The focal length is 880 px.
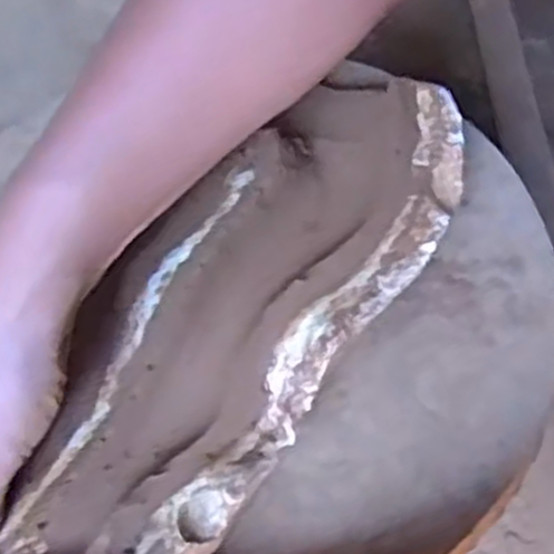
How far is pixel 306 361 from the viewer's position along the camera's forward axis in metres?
0.431

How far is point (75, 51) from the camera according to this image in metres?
1.103

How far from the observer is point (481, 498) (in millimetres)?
440

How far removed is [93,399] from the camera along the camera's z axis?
452 mm

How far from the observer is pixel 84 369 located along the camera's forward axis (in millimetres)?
455

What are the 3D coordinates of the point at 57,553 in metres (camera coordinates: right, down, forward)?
(-0.097, 0.121, 0.406)

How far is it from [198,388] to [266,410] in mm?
39

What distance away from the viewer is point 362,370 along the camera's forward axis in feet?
1.607

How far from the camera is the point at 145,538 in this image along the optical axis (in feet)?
1.296

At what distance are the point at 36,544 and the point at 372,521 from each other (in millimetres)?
157

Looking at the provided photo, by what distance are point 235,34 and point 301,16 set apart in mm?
29

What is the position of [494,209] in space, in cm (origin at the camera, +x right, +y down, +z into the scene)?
(13.5, -4.3, 54.0)

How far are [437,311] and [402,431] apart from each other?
0.076 m

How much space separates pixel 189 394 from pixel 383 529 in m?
0.115

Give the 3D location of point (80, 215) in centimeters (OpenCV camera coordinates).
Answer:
(-7.6, -2.5, 33.9)

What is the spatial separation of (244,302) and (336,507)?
11.1 cm

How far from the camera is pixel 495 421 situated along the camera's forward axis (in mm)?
461

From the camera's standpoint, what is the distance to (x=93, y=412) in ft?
1.463
